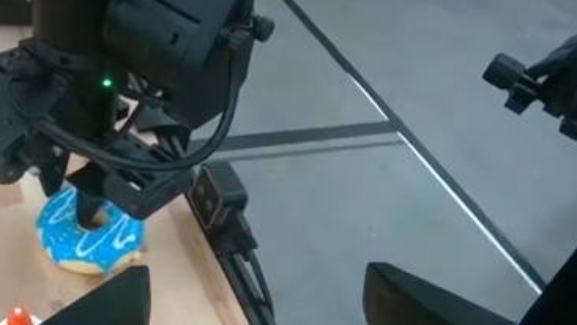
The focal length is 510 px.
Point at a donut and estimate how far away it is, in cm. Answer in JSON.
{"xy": [90, 253], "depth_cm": 38.8}
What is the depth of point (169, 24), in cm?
25.1
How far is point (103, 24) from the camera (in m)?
0.279
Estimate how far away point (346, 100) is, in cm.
231.8
